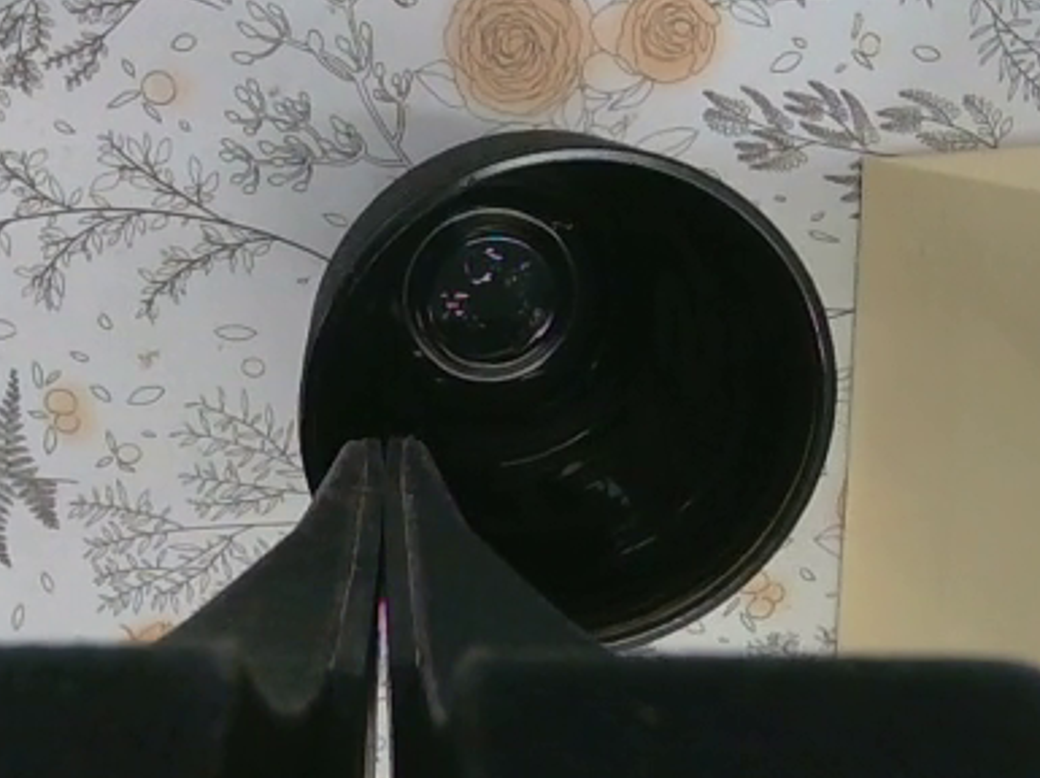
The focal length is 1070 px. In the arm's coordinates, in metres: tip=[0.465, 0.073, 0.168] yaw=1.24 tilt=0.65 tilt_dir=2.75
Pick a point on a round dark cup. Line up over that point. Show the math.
Round dark cup: at (560, 309)
Spot straight below the gripper: (369, 275)
Error right in the picture ~ 0.046 m
Error up in the picture ~ 0.000 m
Picture right, in the arm's axes = (cos(yaw), sin(yaw)) = (cos(1.24), sin(1.24)) = (0.325, 0.946)
Picture up, in the arm's axes = (-sin(yaw), cos(yaw)) = (-0.946, 0.325)
Move = error right * picture right + error up * picture up = 0.046 * (0.325, 0.946) + 0.000 * (-0.946, 0.325) = (0.015, 0.044) m
Target = tip + move = (0.465, 0.073) + (0.015, 0.044) = (0.480, 0.117) m
Distance to move = sqrt(0.015**2 + 0.044**2) = 0.046 m
Lined up already (within 0.02 m)? 0.046 >= 0.02, so no
